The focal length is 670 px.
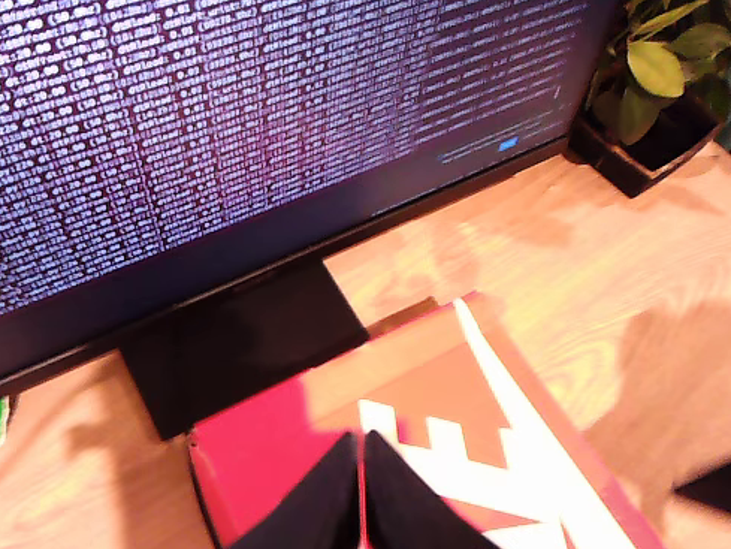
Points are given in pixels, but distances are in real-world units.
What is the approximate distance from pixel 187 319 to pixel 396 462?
0.449m

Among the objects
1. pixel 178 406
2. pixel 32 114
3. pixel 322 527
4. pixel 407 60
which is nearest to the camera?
pixel 322 527

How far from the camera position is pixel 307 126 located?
36.4 centimetres

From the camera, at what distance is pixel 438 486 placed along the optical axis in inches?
15.46

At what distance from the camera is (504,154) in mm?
507

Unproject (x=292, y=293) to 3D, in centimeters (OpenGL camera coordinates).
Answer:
(-6.2, -1.6, -56.5)

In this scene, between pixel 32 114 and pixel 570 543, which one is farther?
pixel 570 543

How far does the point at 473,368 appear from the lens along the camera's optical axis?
440mm

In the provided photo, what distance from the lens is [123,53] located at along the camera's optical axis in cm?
27.1

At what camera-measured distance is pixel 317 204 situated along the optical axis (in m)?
0.421

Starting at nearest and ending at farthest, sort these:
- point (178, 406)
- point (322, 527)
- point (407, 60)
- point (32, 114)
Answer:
point (322, 527)
point (32, 114)
point (407, 60)
point (178, 406)

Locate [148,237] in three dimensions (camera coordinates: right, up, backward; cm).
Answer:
(-11.4, 2.0, -35.5)

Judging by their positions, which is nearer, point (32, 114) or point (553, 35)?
point (32, 114)

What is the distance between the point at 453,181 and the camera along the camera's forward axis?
1.626 feet

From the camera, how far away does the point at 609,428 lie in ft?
1.805

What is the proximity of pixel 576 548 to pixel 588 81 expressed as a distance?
31.9cm

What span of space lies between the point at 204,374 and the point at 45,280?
0.653 ft

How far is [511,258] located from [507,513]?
28.5 cm

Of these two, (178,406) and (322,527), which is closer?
(322,527)

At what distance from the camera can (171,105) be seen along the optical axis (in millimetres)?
303

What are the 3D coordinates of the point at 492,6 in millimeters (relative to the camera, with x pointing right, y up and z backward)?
(69, 145, -379)

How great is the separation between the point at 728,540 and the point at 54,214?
1.697 ft

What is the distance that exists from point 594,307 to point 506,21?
30.3 centimetres
